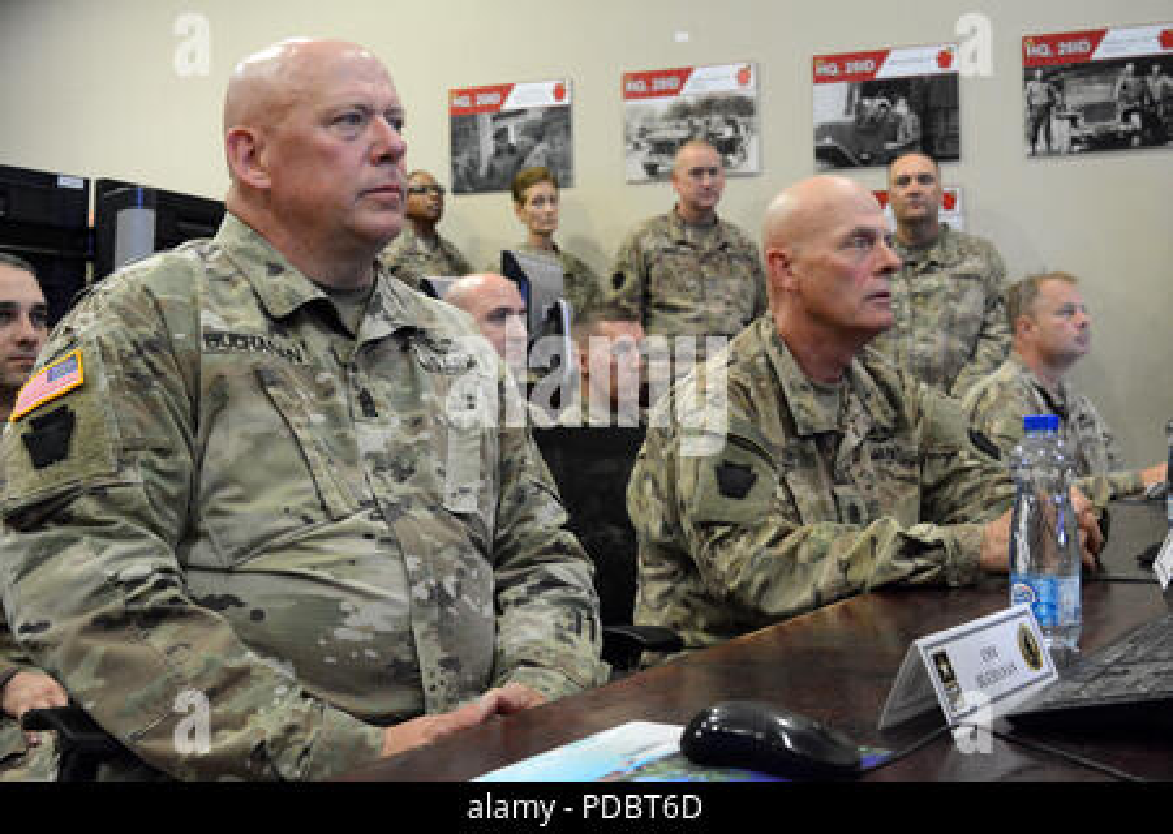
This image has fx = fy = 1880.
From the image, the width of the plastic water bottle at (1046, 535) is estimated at 0.07 m.
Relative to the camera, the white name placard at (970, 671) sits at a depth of 1.48 m.
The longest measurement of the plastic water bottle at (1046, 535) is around 0.24 m.
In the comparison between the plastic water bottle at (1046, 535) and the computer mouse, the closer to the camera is the computer mouse.
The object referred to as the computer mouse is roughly 0.13 m long.
